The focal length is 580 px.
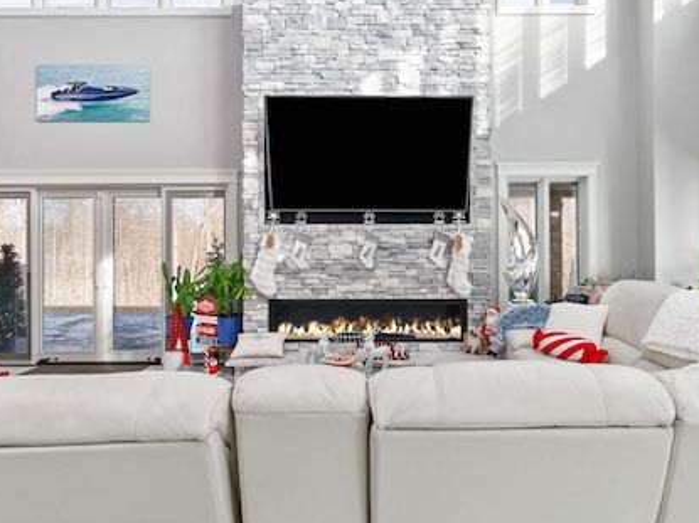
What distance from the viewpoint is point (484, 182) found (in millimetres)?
5716

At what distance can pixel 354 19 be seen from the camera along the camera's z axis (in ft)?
18.4

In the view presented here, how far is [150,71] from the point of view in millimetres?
6093

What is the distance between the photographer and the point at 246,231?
227 inches

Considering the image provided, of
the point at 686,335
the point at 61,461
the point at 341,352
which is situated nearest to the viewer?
the point at 61,461

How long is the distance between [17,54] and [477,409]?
6559mm

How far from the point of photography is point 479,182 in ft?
18.7

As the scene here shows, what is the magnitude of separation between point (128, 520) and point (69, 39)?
6010 mm

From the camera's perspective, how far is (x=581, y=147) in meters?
6.05

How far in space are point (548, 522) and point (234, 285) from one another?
461 centimetres

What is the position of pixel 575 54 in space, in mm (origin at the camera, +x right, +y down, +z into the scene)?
(2358, -2159, 6001)

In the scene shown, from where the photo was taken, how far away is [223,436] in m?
1.45

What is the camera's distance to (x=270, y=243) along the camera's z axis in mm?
5706

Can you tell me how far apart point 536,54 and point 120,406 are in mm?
5812

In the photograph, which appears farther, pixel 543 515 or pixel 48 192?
pixel 48 192

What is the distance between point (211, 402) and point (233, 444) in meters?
0.19

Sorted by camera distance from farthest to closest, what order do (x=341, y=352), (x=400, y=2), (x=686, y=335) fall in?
(x=400, y=2) > (x=341, y=352) > (x=686, y=335)

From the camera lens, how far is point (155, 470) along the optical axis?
1359 millimetres

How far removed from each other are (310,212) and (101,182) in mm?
2224

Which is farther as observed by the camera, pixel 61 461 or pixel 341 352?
pixel 341 352

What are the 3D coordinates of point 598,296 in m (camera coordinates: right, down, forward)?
(2.27, 0.32, 5.21)

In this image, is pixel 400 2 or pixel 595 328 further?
pixel 400 2

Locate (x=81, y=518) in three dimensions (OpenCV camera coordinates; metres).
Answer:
(-0.65, 0.62, 1.41)
